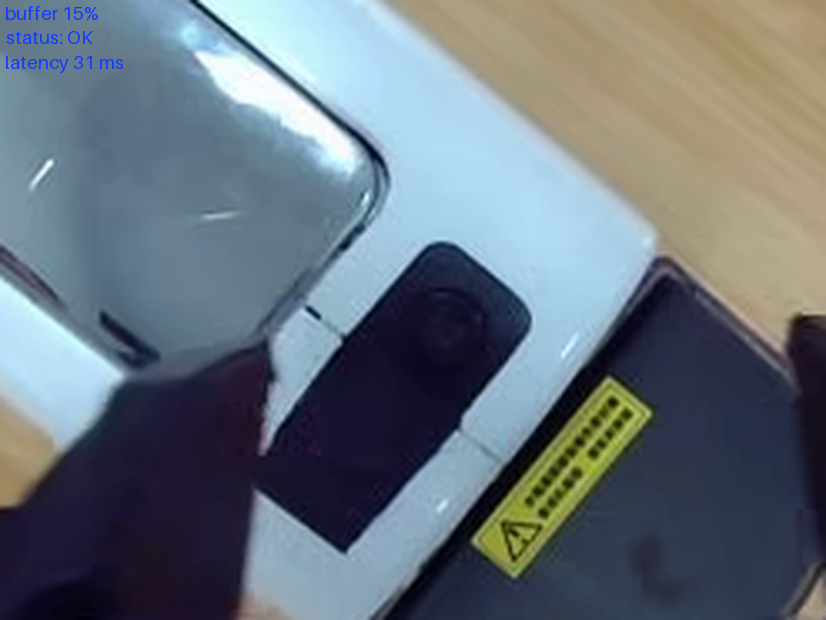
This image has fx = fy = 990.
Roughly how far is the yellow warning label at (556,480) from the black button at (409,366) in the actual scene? around 6.3 centimeters
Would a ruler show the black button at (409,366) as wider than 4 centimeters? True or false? false
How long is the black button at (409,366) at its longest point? around 4.8 centimeters
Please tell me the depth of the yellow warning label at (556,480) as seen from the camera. around 20.4 centimeters
